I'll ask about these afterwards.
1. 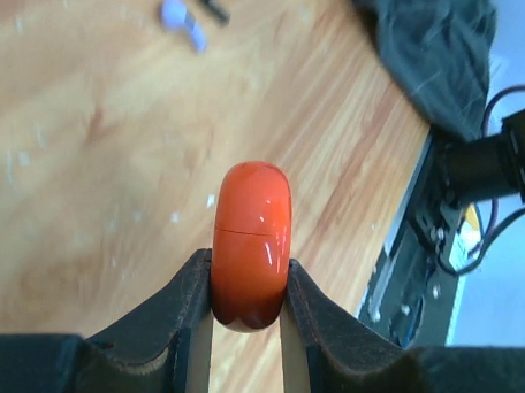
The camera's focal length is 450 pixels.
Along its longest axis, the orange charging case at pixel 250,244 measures 1.7 inches.
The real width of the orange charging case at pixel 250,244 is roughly 0.8 inches.
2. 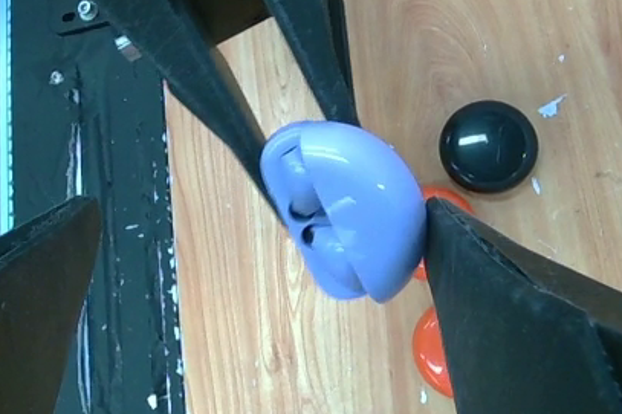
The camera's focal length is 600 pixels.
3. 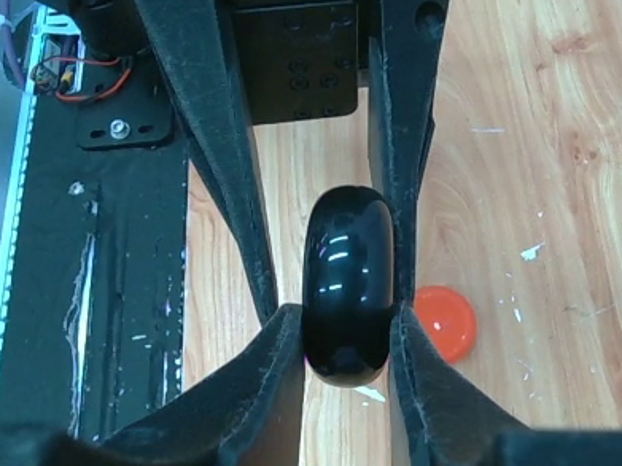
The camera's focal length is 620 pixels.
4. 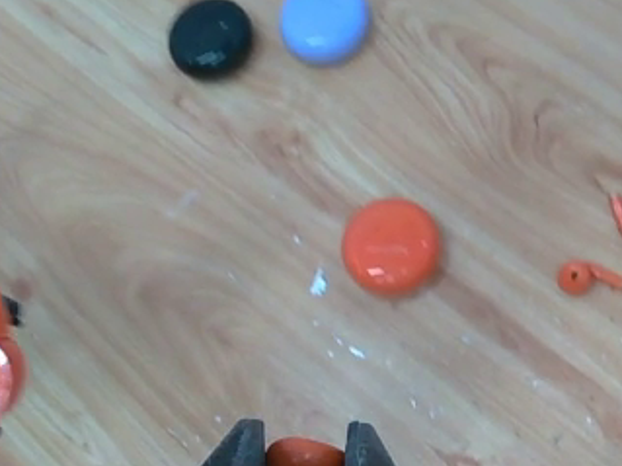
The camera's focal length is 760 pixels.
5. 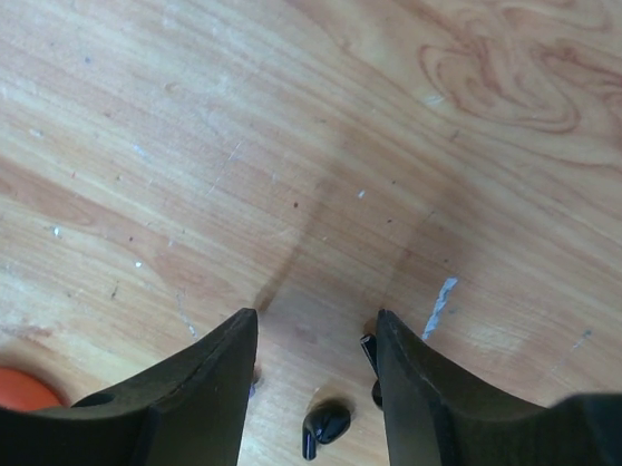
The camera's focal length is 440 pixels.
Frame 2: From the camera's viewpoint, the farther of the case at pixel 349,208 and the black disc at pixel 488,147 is the black disc.
